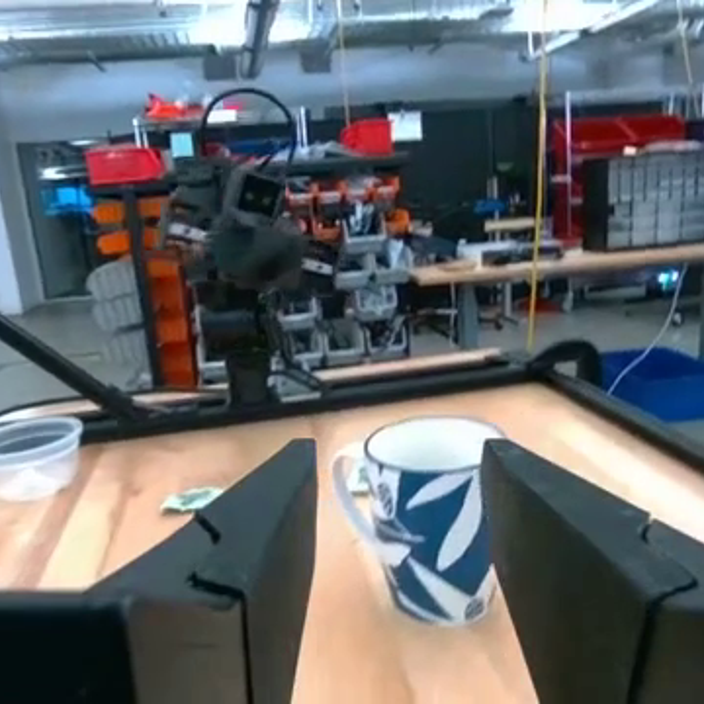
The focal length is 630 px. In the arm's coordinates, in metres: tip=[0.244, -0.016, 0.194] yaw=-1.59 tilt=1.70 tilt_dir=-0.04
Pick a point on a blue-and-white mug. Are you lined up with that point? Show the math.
Blue-and-white mug: pixel (439, 550)
Going straight down, the gripper lands: below the image
Error right in the image ~ 0.032 m
Error up in the image ~ 0.211 m
Image right, in the arm's axes = (cos(yaw), sin(yaw)) = (cos(-1.59), sin(-1.59)) = (-0.019, -1.000)
Image up, in the arm's axes = (-sin(yaw), cos(yaw)) = (1.000, -0.019)
Move = error right * image right + error up * image up = 0.032 * (-0.019, -1.000) + 0.211 * (1.000, -0.019) = (0.210, -0.036) m
Goal = tip + move = (0.244, -0.016) + (0.210, -0.036) = (0.454, -0.052) m
Length of the move = sqrt(0.210**2 + (-0.036)**2) = 0.213 m
Lined up (within 0.02 m)? 0.213 >= 0.02, so no
